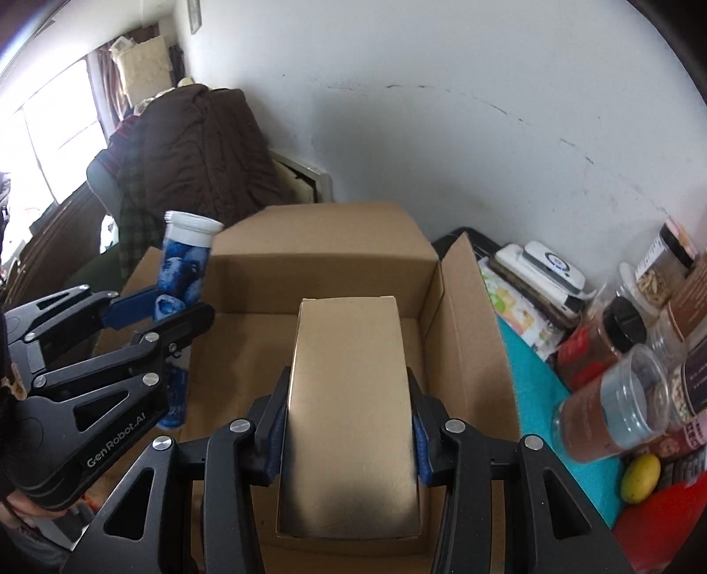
distance camera the gold carton at (348, 397)
Tell me briefly. Write "skip" for anything that's not in the picture.
The gold carton at (348, 397) sits about 8.8 cm away.
Where in the image do you see the teal cloth, and how far from the camera (in centimetres)? Write "skip" for anything that's not in the picture.
(530, 366), 24.0 cm
Locate the open cardboard box and estimate the distance from the camera (centimetres). Write "skip" for anything that's not in the picture.
(459, 309), 17.4 cm
